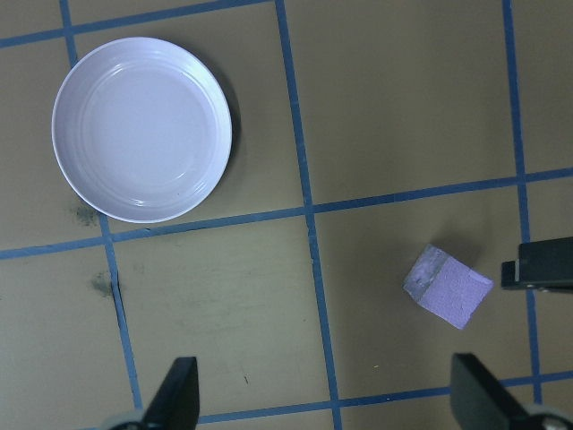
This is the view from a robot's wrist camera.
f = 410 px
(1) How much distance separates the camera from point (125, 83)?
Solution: approx. 46.3 cm
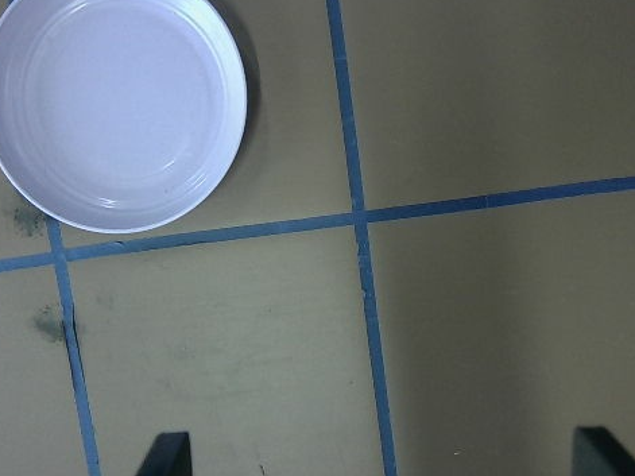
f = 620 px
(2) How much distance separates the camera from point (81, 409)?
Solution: approx. 51.6 cm
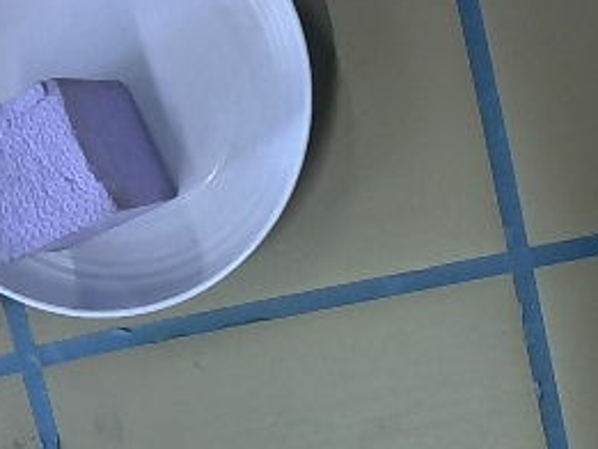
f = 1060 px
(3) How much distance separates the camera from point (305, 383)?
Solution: approx. 50.1 cm
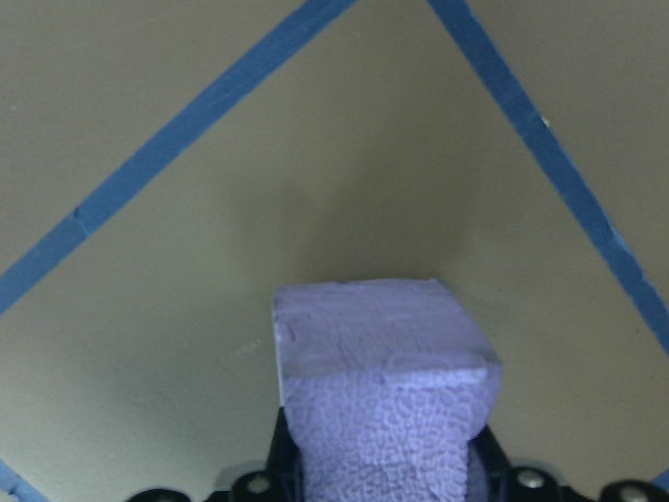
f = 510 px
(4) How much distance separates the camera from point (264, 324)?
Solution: approx. 19.2 cm
